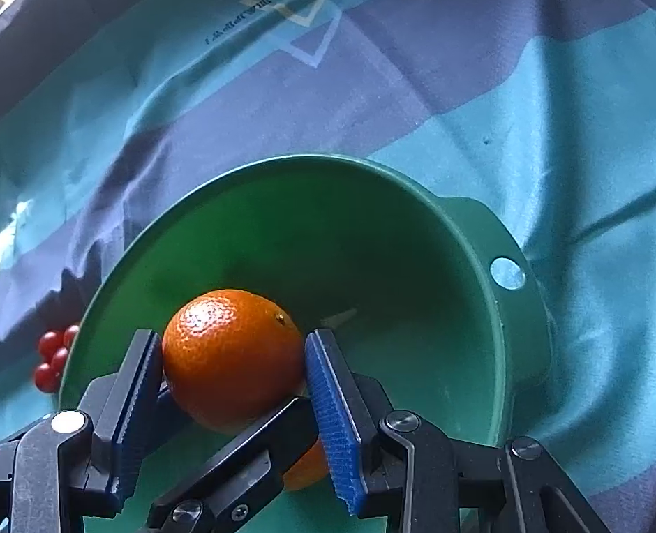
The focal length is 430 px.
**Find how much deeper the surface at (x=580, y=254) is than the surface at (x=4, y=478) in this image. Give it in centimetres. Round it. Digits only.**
13

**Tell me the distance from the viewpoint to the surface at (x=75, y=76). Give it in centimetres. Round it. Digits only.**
45

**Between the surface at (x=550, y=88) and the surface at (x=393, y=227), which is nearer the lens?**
surface at (x=393, y=227)

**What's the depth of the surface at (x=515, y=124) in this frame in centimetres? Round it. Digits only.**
23

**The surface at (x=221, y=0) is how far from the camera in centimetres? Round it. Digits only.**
43

